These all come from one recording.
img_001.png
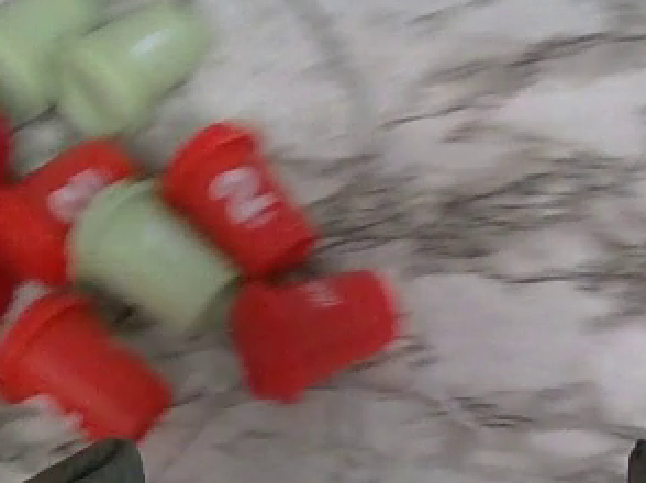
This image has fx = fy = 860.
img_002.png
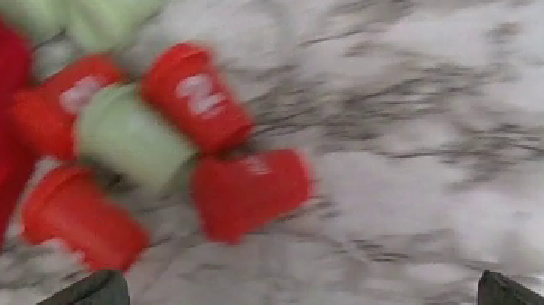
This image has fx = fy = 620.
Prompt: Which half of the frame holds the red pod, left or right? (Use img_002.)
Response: left

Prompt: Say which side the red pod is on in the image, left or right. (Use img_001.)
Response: left

